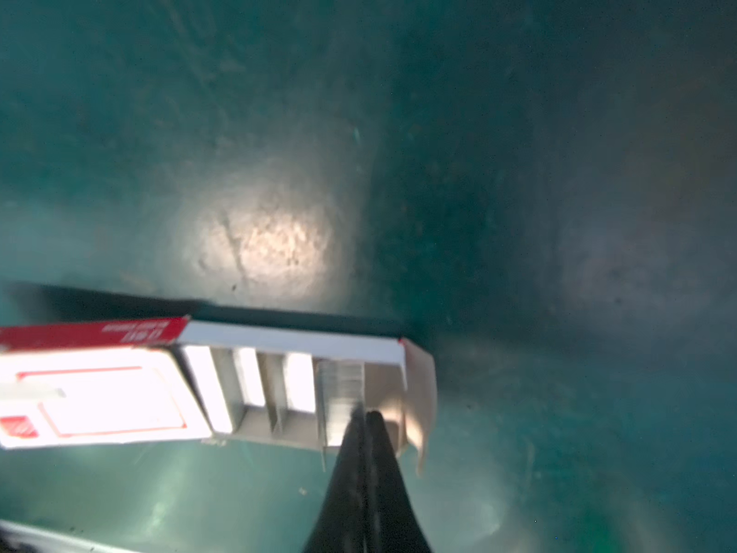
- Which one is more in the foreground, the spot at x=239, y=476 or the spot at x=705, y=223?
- The spot at x=705, y=223.
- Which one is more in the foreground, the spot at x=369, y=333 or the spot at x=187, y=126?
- The spot at x=187, y=126.
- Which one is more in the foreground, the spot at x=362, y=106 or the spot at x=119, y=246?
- The spot at x=362, y=106.
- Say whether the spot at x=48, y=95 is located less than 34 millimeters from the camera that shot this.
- No.
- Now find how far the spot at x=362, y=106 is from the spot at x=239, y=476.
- 148 millimeters.
